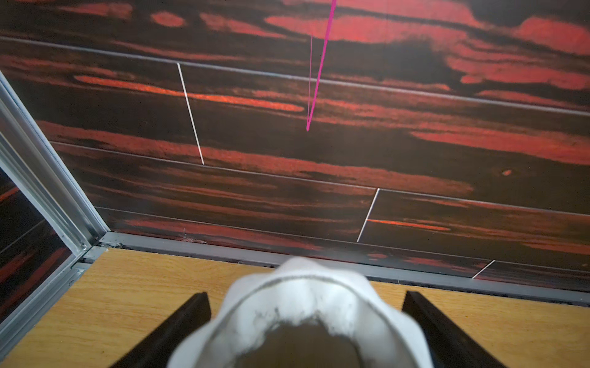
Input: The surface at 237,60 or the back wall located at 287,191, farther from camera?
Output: The back wall located at 287,191
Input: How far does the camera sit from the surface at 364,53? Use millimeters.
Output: 179 mm
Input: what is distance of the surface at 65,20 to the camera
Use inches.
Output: 7.1 in
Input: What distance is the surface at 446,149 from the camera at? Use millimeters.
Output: 228 mm
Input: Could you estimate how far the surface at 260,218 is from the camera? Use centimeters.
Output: 31.8 cm
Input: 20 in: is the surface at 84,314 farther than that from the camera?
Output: Nope
